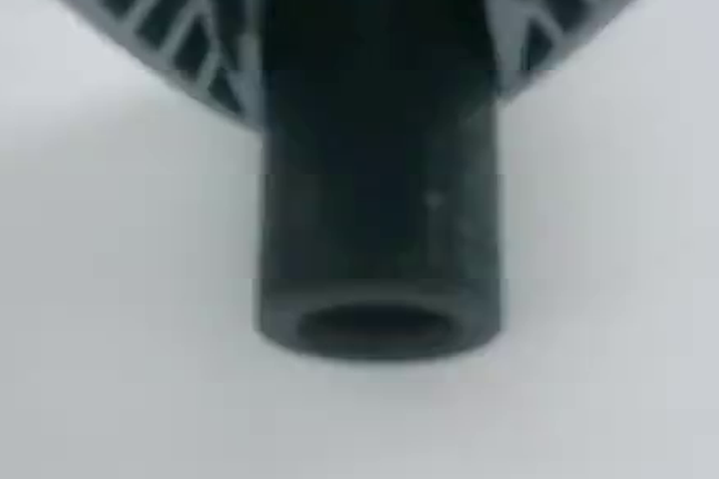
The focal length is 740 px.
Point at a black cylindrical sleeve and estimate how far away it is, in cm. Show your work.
Position in the image: (379, 160)
Edge pixels: (266, 118), (494, 118)
Apparent size = 494 − 266 = 228 px
Real size ≈ 2.7 cm
Distance = focal length × real size / apparent size = 740 × 2.7 / 228 = 8.8 cm
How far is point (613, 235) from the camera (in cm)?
13.2
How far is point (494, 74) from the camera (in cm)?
9.2
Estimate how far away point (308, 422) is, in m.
0.151
